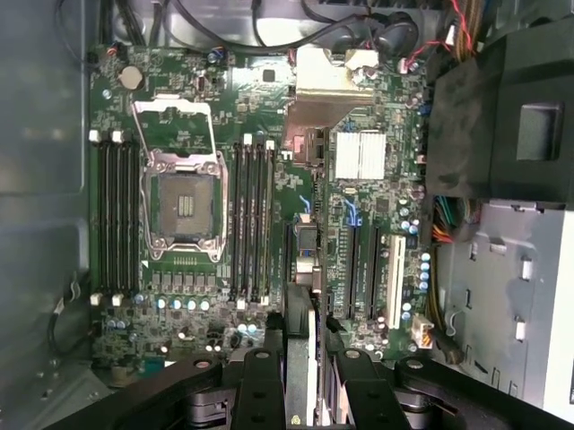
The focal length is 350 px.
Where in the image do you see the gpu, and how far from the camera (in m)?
[300,323], 0.135 m

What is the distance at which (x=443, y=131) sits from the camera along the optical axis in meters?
0.273

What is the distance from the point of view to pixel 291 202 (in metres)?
0.329

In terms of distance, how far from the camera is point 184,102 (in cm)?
27.1

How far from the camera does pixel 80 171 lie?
1.029 ft

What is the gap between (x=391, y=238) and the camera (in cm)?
32.9

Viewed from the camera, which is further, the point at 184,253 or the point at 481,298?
the point at 184,253

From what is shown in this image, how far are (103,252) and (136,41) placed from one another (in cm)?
19.9

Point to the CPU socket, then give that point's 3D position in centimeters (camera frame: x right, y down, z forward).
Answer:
(185, 206), at (-9.3, -1.2, 32.7)

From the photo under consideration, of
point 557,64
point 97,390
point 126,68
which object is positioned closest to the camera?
point 557,64

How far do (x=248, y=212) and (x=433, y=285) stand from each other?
0.187m

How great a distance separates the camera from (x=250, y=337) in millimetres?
339

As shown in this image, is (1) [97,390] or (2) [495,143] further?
(1) [97,390]

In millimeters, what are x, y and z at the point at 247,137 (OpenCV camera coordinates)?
(-33, -71, 306)

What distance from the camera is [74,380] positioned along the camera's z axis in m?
0.276

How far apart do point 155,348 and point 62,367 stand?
79 mm

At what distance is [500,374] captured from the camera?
235 millimetres

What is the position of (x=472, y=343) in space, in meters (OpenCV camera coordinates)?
(0.144, 0.097, 0.271)

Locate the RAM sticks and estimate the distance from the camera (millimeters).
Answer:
[252,219], 329 millimeters

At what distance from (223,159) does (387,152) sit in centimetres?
15.1
